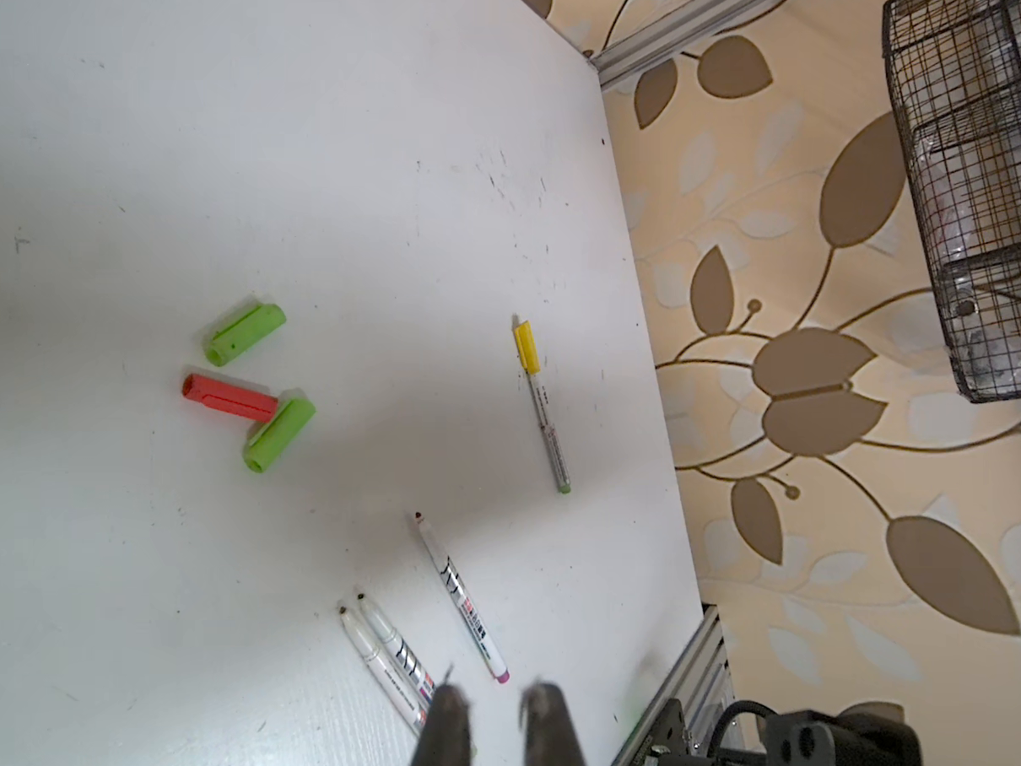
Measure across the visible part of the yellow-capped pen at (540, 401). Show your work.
Real size: about 13.8 cm
Opposite edges: (520, 323), (564, 493)
Size in pixels = sqrt((564 - 520)^2 + (493 - 323)^2) = 176 px
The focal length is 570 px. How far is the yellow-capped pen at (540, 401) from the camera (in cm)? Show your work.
Distance = focal length * real size / size in pixels = 570 * 13.8 / 176 = 44.7 cm
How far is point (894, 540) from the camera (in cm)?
64.9
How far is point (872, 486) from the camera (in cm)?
65.7
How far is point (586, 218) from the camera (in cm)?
62.7
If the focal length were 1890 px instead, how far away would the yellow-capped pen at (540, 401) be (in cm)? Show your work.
Distance = focal length * real size / size in pixels = 1890 * 13.8 / 176 = 148.2 cm
